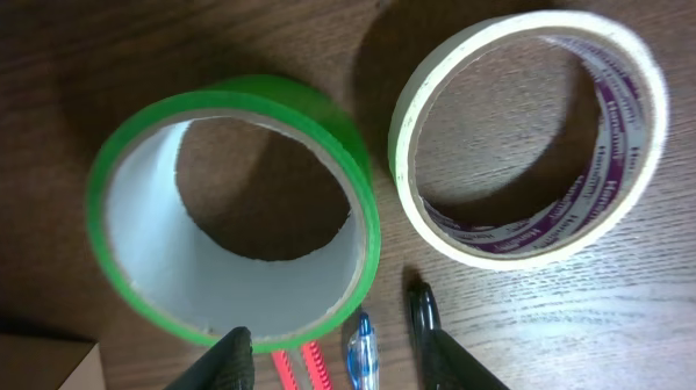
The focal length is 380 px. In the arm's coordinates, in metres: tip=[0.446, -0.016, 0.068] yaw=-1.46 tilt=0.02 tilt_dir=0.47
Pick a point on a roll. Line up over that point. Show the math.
Roll: pixel (535, 242)
Going straight down, the gripper lands at: (340, 276)
Gap right in the picture ≈ 0.076 m
Gap up in the picture ≈ -0.001 m
Picture right, in the arm's axes = (cos(yaw), sin(yaw)) = (cos(-1.46), sin(-1.46)) = (0.111, -0.994)
Picture up, in the arm's axes = (-sin(yaw), cos(yaw)) = (0.994, 0.111)
Move = gap right × picture right + gap up × picture up = 0.076 × (0.111, -0.994) + (-0.001) × (0.994, 0.111) = (0.007, -0.076) m
New position = tip + move = (0.446, -0.016) + (0.007, -0.076) = (0.453, -0.092) m
Distance to move = √(0.007² + (-0.076)²) = 0.076 m
Lined up to begin with (within 0.02 m)? 0.076 ≥ 0.02, so no
